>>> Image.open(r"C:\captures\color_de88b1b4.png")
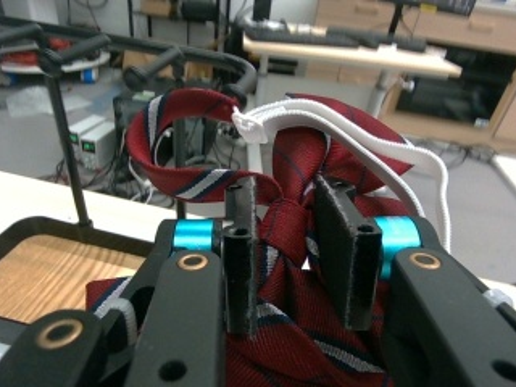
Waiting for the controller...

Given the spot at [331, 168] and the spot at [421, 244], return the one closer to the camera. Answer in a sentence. The spot at [421, 244] is nearer the lens.
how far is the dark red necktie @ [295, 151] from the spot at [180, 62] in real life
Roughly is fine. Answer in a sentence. I get 12 cm.
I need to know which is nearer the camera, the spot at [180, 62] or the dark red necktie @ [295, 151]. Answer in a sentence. Pretty sure it's the dark red necktie @ [295, 151].
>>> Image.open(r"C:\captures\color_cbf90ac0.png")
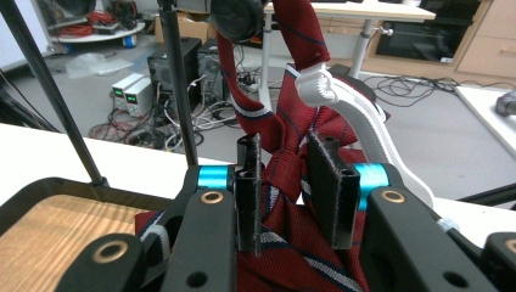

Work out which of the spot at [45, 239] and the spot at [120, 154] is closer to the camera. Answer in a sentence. The spot at [45, 239] is closest.
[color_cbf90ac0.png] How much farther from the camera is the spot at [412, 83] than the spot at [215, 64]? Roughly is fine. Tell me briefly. Estimated 67 cm.
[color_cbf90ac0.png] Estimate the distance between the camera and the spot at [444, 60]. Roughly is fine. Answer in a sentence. I'd estimate 210 cm.
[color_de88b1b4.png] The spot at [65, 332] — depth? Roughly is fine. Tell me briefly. 5 cm, roughly.
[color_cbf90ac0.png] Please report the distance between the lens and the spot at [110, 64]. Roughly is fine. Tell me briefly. Close to 202 cm.
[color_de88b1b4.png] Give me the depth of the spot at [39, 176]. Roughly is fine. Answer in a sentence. That's 148 cm.
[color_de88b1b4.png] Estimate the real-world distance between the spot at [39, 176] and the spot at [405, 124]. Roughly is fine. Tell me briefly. 218 cm or so.
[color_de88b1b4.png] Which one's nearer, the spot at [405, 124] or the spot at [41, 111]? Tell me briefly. Going with the spot at [41, 111].
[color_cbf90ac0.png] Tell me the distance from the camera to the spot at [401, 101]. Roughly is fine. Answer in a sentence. The spot at [401, 101] sits about 191 cm away.
